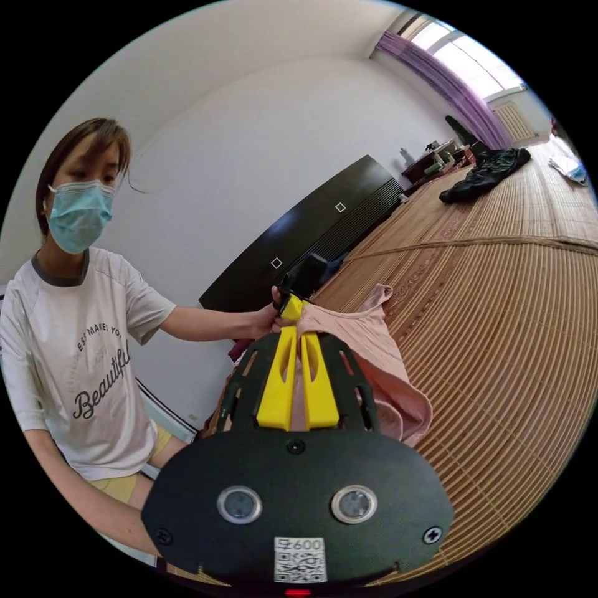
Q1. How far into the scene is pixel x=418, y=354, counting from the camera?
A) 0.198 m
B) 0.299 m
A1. B

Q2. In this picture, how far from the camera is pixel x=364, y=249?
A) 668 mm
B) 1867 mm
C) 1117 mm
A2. C

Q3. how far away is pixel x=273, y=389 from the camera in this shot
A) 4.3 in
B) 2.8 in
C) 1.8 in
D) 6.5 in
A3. B

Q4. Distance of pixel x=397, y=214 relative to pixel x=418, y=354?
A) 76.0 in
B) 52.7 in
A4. B

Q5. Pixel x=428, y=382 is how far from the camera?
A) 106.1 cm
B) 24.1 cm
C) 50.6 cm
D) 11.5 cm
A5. B

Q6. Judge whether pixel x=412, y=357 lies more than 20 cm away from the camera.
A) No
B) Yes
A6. B

